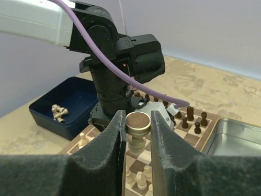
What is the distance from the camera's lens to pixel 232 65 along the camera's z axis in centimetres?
73.6

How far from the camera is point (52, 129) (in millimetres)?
631

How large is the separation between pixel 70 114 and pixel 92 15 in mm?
437

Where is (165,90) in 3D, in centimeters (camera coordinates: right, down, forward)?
(11.1, -2.2, 70.2)

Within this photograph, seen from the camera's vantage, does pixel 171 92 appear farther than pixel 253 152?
Yes

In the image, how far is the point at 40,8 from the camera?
287 mm

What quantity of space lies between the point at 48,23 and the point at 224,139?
42.7cm

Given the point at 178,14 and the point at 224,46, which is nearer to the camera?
the point at 224,46

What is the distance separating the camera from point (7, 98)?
2.531ft

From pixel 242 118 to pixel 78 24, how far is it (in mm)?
455

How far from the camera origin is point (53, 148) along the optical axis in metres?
0.59

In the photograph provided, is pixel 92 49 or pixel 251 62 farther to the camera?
pixel 251 62

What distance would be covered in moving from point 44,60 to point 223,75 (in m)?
0.61

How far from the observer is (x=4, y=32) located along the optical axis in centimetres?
29.9

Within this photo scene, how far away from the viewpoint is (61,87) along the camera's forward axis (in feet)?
2.40

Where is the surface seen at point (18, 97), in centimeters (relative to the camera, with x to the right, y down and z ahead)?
(-38.4, -0.1, 79.7)

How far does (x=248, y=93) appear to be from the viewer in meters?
0.62
